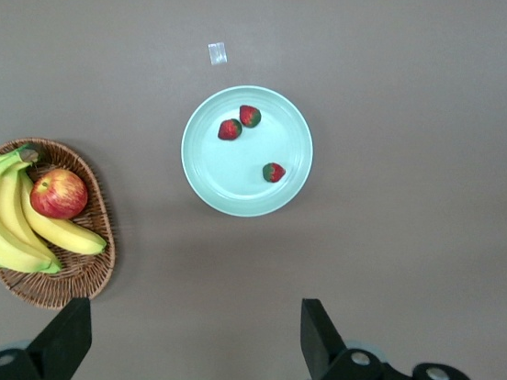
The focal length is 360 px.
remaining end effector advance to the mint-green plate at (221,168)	40 centimeters
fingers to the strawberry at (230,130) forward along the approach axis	38 centimeters
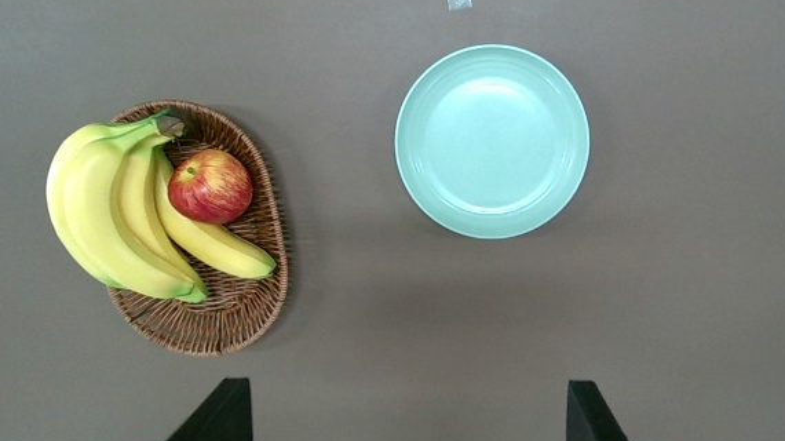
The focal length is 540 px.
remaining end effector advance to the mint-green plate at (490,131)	40 centimeters
